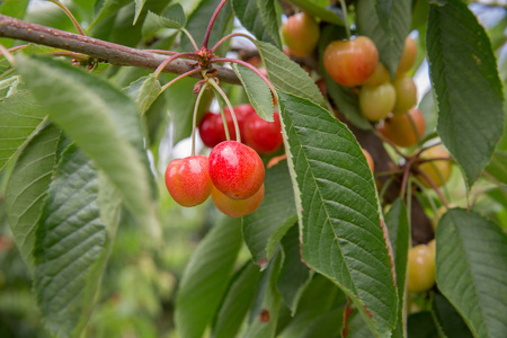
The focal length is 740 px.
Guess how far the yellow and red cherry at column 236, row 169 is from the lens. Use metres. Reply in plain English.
The camera is separated from the yellow and red cherry at column 236, row 169 by 0.303 metres.

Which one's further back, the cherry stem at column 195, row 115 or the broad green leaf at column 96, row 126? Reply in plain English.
Of the cherry stem at column 195, row 115 and the broad green leaf at column 96, row 126, the more distant from the viewpoint is the cherry stem.

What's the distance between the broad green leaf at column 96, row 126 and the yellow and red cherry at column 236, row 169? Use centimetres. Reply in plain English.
The yellow and red cherry at column 236, row 169 lies at a distance from the broad green leaf at column 96, row 126 of about 8.8 centimetres.

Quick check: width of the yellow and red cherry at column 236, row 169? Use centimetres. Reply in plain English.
The physical width of the yellow and red cherry at column 236, row 169 comes out to 2.2 centimetres.

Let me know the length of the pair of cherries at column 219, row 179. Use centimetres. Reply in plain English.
The longest visible dimension of the pair of cherries at column 219, row 179 is 4.1 centimetres.

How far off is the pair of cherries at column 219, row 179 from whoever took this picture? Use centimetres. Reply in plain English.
The depth of the pair of cherries at column 219, row 179 is 30.7 centimetres.

